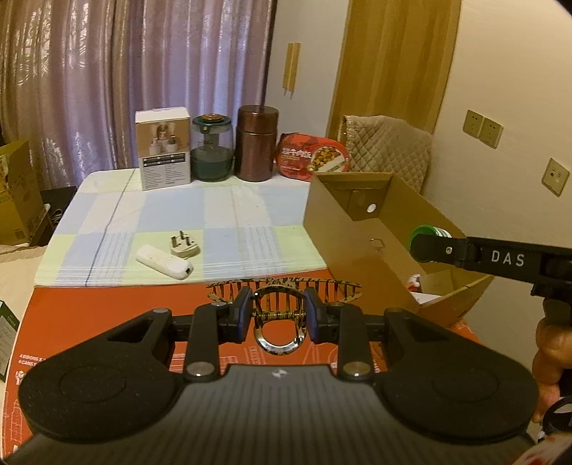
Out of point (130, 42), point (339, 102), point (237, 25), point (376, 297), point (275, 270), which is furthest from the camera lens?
point (237, 25)

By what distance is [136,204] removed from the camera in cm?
58.1

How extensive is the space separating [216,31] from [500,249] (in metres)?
1.56

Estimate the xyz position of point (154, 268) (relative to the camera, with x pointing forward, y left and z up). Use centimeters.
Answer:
(43.7, 22.2, -7.3)

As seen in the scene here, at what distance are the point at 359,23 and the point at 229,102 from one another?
98.7 centimetres

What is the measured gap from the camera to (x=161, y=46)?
1.12 meters

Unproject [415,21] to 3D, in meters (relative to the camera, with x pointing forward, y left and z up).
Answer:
(0.632, -0.472, 0.716)

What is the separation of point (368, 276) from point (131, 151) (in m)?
1.54

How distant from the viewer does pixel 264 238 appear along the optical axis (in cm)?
54.9

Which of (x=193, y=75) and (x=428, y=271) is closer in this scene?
(x=428, y=271)

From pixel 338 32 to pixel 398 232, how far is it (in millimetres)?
640

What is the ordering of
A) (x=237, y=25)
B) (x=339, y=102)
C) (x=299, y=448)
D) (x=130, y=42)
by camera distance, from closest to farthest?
1. (x=299, y=448)
2. (x=339, y=102)
3. (x=130, y=42)
4. (x=237, y=25)

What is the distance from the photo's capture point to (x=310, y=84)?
2.941ft

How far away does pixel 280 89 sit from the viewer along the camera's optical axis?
1.20m

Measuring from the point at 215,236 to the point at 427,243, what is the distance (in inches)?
16.93

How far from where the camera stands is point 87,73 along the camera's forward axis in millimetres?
1028

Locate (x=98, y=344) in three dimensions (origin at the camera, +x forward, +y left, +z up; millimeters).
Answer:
(60, 54, -35)

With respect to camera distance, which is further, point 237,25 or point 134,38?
point 237,25

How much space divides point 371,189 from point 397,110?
1.561 feet

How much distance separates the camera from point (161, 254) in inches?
17.68

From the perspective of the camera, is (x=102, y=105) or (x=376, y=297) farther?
(x=102, y=105)

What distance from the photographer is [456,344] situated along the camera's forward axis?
6.1 cm

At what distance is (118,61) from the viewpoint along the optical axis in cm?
102.3
